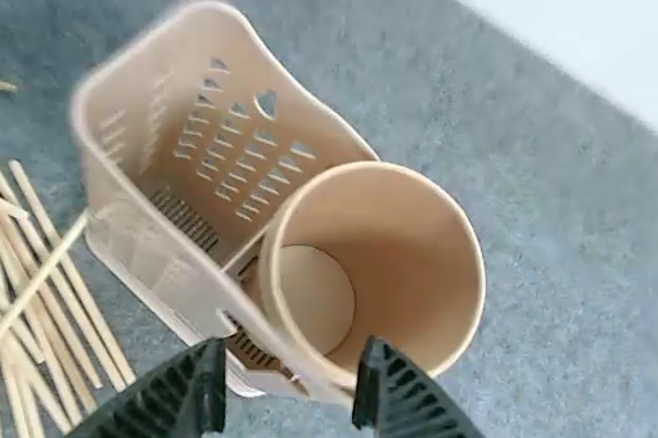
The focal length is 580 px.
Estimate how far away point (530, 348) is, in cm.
39.9
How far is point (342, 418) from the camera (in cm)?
34.8
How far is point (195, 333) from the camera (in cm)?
31.5
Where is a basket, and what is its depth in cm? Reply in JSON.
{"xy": [199, 134], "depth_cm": 28.4}
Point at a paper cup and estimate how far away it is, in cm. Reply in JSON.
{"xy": [370, 252], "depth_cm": 25.6}
